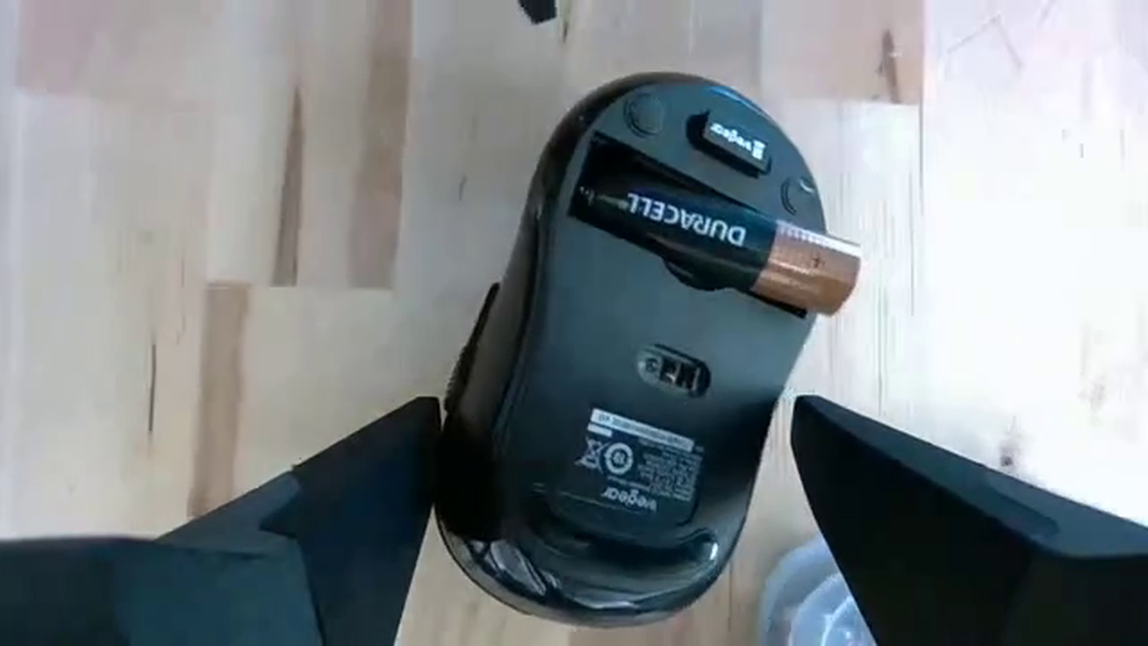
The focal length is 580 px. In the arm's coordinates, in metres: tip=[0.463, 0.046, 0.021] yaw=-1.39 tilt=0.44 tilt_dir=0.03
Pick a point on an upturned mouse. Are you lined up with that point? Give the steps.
Upturned mouse: at (628, 341)
Where the gripper would land: (629, 422)
Gap right in the image ≈ -0.004 m
Gap up in the image ≈ 0.014 m
Image right, in the arm's axes = (cos(yaw), sin(yaw)) = (cos(-1.39), sin(-1.39)) = (0.180, -0.984)
Image up, in the arm's axes = (-sin(yaw), cos(yaw)) = (0.984, 0.180)
Move = gap right · image right + gap up · image up = -0.004 · (0.180, -0.984) + 0.014 · (0.984, 0.180) = (0.013, 0.006) m
Goal = tip + move = (0.463, 0.046) + (0.013, 0.006) = (0.476, 0.052) m
Distance to move = √(0.013² + 0.006²) = 0.014 m
Lined up (within 0.02 m)? 0.014 < 0.02, so yes
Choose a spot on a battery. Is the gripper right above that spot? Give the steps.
Battery: at (718, 230)
Where the gripper would land: (629, 422)
Gap right in the image ≈ 0.012 m
Gap up in the image ≈ 0.032 m
Image right, in the arm's axes = (cos(yaw), sin(yaw)) = (cos(-1.39), sin(-1.39)) = (0.180, -0.984)
Image up, in the arm's axes = (-sin(yaw), cos(yaw)) = (0.984, 0.180)
Move = gap right · image right + gap up · image up = 0.012 · (0.180, -0.984) + 0.032 · (0.984, 0.180) = (0.034, -0.006) m
Goal = tip + move = (0.463, 0.046) + (0.034, -0.006) = (0.497, 0.040) m
Distance to move = √(0.034² + (-0.006)²) = 0.035 m
Lined up (within 0.02 m)? 0.035 ≥ 0.02, so no
